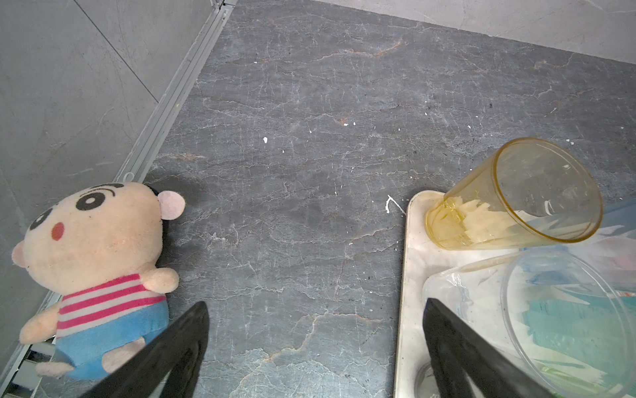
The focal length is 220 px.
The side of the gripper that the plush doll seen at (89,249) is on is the left.
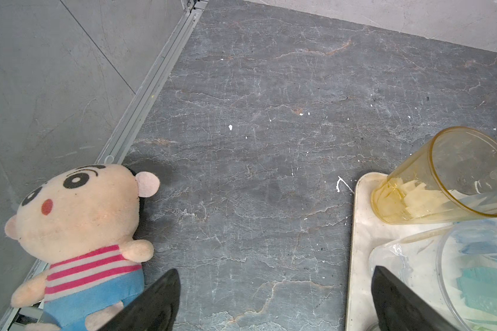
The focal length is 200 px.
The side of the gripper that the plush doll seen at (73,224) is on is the left.
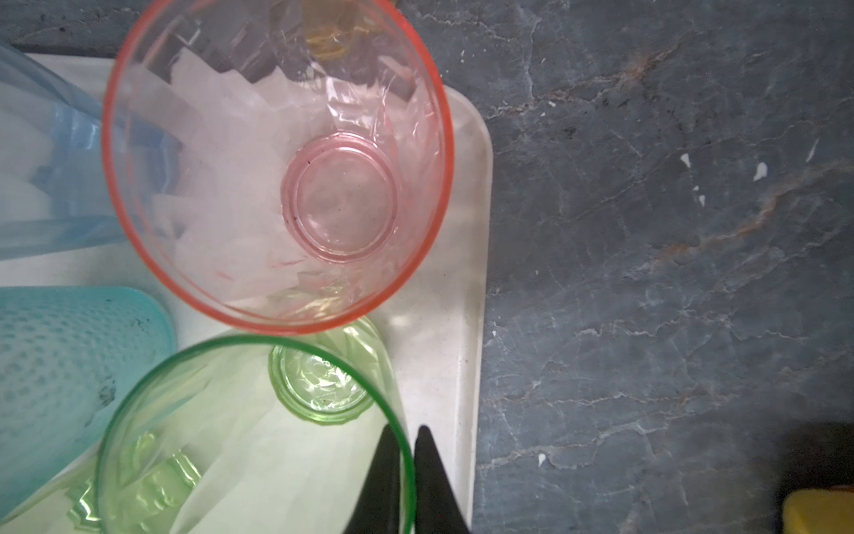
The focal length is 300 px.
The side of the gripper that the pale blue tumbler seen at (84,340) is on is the left.
